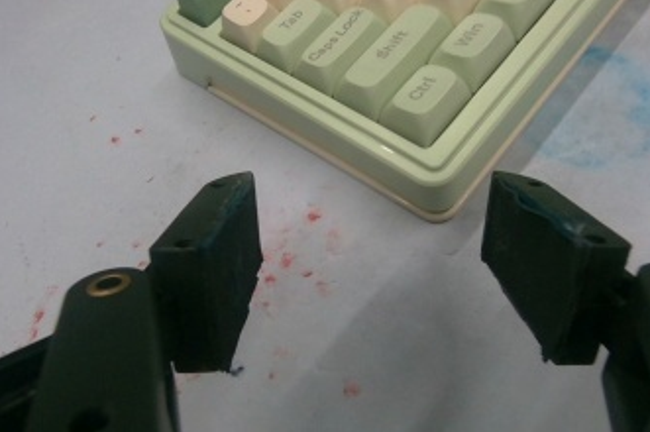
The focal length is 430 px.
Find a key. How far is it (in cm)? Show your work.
Pixel: (427, 105)
Edges: (400, 135), (452, 73)
Span in pixels = √((452 − 400)² + (135 − 73)²) = 81 px
Physical span ≈ 2.2 cm
Depth = focal length × physical span ÷ span in pixels = 430 × 2.2 ÷ 81 = 11.7 cm
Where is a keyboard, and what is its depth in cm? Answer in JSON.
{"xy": [403, 81], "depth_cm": 12.8}
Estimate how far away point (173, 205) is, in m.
0.164
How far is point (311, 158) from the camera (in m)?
0.158
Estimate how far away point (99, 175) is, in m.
0.183
